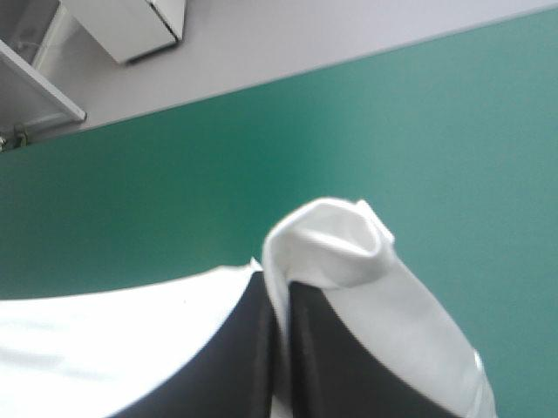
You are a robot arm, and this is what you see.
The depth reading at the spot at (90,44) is 110 inches.
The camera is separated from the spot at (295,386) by 4 inches.
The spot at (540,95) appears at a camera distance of 21 inches.
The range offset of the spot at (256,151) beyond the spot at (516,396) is 11 inches.
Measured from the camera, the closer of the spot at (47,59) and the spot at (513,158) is the spot at (513,158).
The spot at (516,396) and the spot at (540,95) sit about 14 inches from each other.
